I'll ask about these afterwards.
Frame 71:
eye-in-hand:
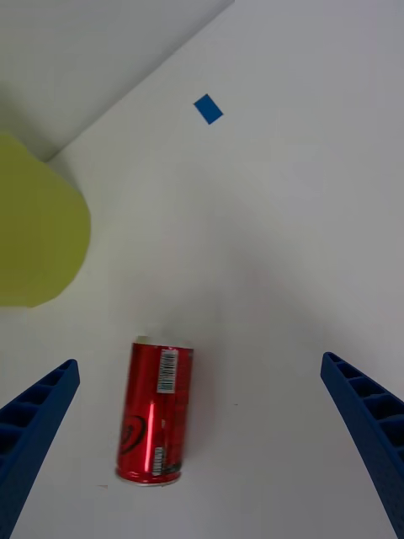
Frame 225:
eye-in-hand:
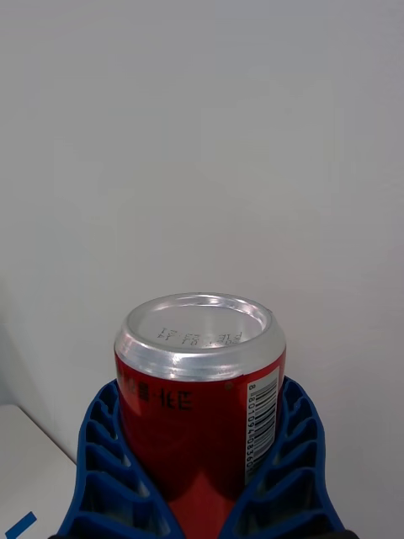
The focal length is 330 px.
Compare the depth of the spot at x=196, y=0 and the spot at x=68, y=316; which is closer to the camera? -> The spot at x=196, y=0
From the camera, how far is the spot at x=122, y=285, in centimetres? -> About 31.2 cm
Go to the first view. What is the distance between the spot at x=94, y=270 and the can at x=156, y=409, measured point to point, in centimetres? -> About 17.4 cm
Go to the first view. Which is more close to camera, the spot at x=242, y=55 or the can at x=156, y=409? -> The can at x=156, y=409
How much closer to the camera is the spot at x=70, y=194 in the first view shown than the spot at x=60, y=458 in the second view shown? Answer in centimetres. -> 21.0 cm
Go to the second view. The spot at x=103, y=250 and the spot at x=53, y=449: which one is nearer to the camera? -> The spot at x=103, y=250
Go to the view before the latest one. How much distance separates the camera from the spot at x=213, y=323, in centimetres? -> About 29.7 cm
